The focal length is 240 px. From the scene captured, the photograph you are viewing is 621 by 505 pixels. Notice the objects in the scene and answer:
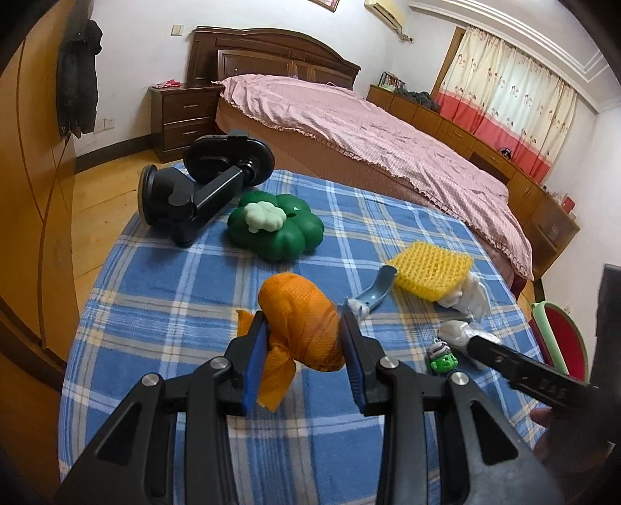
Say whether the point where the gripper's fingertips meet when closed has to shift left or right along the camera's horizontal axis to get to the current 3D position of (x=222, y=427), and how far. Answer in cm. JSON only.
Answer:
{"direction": "left", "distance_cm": 2.4}

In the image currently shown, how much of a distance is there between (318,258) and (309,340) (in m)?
0.139

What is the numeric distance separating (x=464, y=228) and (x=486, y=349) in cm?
35.0

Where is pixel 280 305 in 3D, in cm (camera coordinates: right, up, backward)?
(-1.2, -2.2, -10.6)

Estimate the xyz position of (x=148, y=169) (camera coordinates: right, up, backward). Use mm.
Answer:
(-150, 82, -176)

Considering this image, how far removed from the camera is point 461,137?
224.8 centimetres

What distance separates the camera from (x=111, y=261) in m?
0.163

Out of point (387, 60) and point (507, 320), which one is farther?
point (387, 60)

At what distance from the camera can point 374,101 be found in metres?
2.795

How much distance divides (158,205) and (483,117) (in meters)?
3.555

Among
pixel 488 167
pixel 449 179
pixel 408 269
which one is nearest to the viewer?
pixel 408 269

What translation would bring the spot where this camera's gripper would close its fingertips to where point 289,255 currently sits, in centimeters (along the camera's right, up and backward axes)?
(-1.6, 3.7, -8.0)

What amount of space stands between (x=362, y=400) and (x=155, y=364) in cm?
13.5

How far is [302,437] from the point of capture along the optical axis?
0.119 metres

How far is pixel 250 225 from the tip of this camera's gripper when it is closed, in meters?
0.100

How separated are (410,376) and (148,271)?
20.1 cm

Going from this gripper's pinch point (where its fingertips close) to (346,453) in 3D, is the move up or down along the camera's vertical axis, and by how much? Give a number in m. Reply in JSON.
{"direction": "down", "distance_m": 0.093}

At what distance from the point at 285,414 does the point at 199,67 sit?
2.024 metres

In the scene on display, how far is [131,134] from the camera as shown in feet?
3.947

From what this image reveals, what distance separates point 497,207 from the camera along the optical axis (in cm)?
76.1

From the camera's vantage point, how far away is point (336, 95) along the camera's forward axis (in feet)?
5.805

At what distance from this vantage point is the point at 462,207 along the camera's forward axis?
2.351 ft

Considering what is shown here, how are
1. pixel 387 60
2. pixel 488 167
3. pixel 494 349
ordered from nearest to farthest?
pixel 494 349
pixel 488 167
pixel 387 60

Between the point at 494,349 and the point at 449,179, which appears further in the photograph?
the point at 449,179

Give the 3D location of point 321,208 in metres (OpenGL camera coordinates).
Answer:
(0.017, 0.062, -0.304)

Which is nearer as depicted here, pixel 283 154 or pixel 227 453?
pixel 227 453

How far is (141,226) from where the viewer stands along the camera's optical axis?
0.202 metres
